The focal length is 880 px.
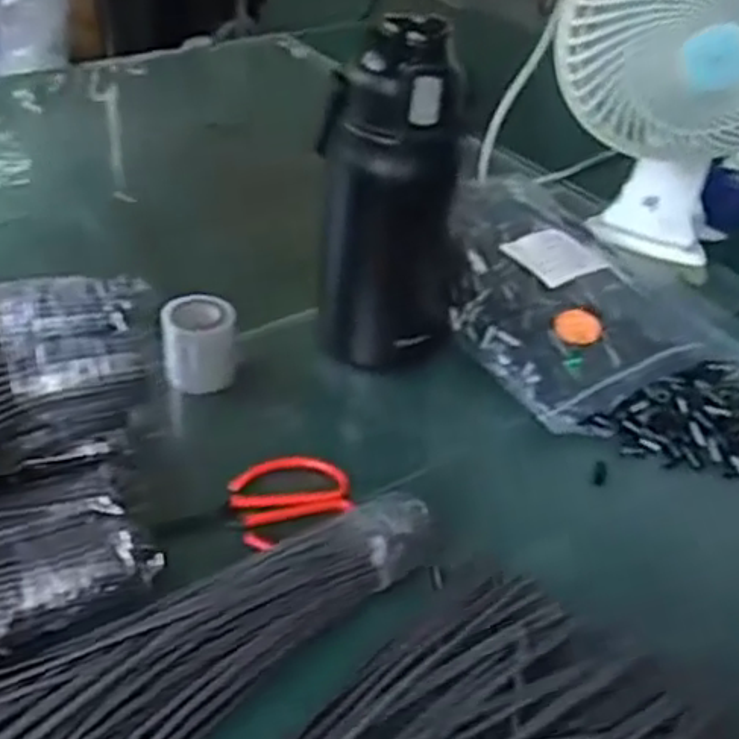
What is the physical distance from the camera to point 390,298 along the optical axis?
62.5 centimetres

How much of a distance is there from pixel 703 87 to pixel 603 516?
346 millimetres

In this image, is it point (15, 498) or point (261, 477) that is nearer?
point (15, 498)

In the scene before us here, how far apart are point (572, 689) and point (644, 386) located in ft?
0.925

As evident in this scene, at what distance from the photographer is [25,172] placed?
833 millimetres

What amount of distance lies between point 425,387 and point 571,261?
151mm

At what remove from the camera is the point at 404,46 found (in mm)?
517

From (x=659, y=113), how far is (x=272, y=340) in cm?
35.0

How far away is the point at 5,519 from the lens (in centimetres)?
45.1

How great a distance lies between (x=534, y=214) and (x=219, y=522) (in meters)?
0.375

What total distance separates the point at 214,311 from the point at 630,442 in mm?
295

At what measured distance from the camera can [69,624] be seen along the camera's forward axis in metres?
0.432

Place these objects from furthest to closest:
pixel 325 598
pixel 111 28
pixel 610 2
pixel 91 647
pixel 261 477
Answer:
1. pixel 111 28
2. pixel 610 2
3. pixel 261 477
4. pixel 325 598
5. pixel 91 647

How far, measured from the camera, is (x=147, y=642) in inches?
15.56

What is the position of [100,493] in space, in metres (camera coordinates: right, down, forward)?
(-0.142, 0.066, 0.464)

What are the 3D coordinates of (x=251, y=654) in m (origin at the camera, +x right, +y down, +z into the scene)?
(-0.057, 0.137, 0.421)

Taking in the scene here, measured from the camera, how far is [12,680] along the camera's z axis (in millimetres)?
382

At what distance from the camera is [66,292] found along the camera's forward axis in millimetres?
455

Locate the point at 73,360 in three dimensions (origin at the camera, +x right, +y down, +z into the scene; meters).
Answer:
(-0.148, -0.005, 0.438)

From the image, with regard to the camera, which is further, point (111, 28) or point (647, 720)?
point (111, 28)

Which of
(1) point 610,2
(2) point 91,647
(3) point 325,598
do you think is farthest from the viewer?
(1) point 610,2

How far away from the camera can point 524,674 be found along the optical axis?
42.6 cm
